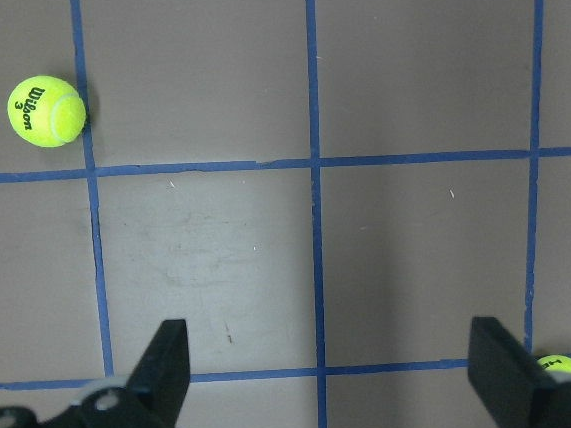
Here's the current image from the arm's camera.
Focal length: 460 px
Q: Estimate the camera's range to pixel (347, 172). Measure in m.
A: ~0.50 metres
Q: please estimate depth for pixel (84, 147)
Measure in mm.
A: ~498 millimetres
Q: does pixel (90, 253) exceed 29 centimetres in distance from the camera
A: yep
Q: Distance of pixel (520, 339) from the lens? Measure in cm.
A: ~52 centimetres
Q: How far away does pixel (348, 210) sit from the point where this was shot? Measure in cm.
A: ~51 centimetres
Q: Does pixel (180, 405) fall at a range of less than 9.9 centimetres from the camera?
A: nope
